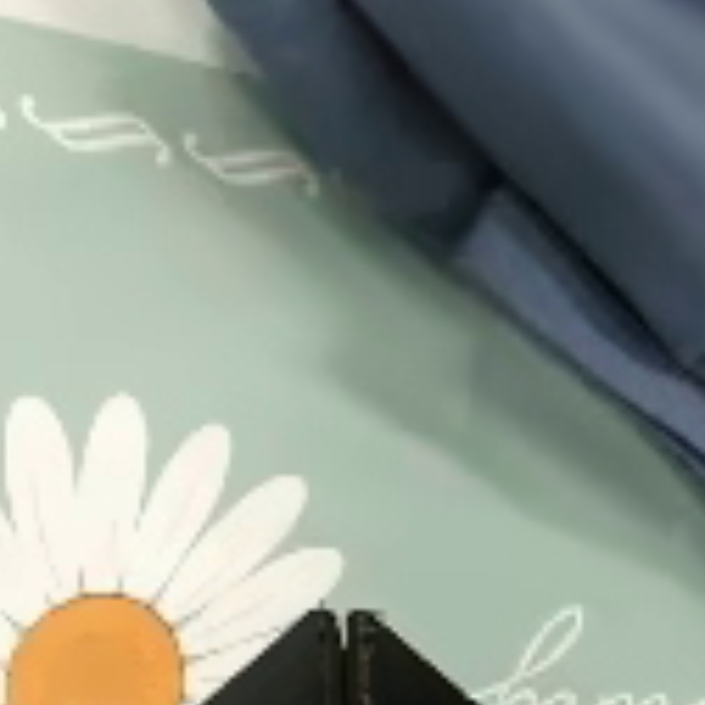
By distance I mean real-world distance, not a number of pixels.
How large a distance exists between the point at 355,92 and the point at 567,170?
0.161 ft

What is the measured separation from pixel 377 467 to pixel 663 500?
8.3 centimetres

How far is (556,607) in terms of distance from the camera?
0.329 m

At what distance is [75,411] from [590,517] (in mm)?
133

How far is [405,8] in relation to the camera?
0.281 m

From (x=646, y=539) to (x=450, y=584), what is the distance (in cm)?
5.9

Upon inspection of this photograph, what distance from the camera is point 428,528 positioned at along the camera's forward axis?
12.34 inches

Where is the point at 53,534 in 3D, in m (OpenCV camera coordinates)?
(-0.061, 0.037, 0.274)

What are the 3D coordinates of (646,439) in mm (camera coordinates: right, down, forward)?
(75, 22, 342)

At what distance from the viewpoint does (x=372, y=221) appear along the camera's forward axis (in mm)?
308

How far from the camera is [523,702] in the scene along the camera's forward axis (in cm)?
32.4

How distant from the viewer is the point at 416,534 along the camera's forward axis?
31.2 cm

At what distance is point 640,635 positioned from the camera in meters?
0.340

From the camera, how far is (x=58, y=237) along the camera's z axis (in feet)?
0.907

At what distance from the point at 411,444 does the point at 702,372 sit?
0.073 m

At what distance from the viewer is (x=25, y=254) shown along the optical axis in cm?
27.3

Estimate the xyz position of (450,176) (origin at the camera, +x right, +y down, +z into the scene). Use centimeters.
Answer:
(2.2, -4.0, 30.9)
